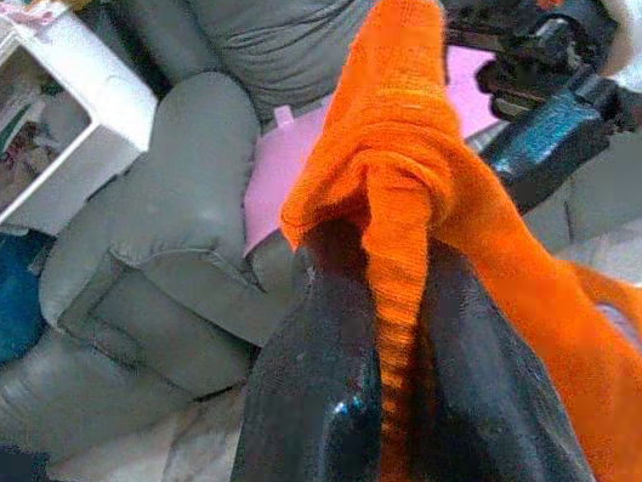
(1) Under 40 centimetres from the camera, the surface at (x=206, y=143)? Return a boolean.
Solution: false
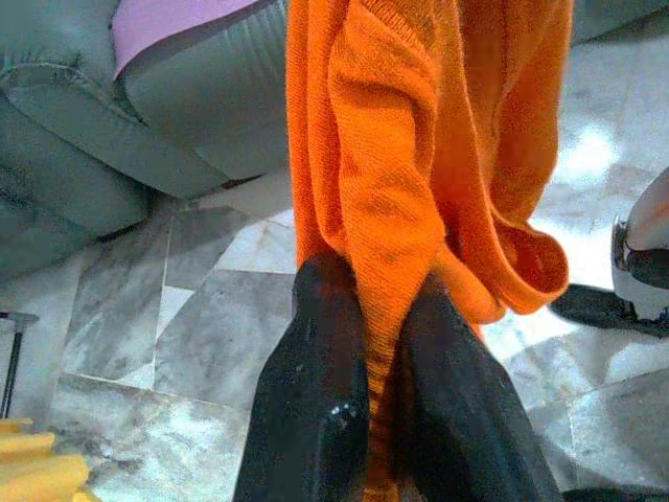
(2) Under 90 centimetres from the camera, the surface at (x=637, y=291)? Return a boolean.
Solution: true
